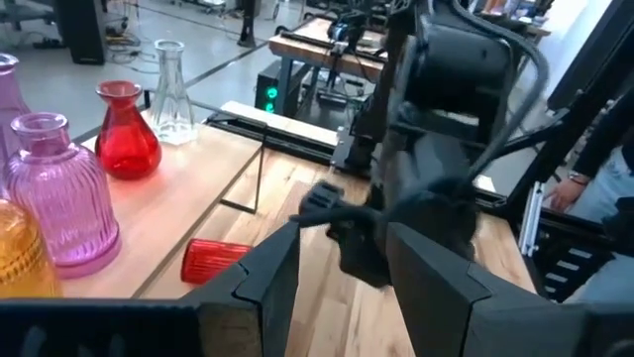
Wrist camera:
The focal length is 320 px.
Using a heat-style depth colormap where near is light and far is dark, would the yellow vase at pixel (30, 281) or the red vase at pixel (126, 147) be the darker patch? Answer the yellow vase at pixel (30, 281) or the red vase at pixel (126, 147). The red vase.
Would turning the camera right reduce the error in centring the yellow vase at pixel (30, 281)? No.
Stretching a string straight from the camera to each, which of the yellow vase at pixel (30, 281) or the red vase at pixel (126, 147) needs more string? The red vase.
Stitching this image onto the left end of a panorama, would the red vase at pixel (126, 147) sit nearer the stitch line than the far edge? No.
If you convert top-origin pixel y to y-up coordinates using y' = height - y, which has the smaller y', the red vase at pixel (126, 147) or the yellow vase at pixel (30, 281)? The yellow vase.
